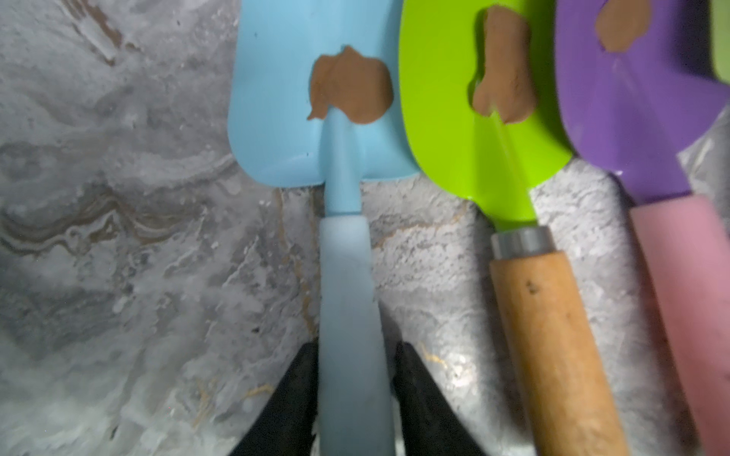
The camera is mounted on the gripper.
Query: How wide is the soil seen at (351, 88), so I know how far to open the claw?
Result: 0.030 metres
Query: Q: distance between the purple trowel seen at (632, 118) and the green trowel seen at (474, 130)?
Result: 0.054 metres
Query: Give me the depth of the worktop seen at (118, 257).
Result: 0.102 metres
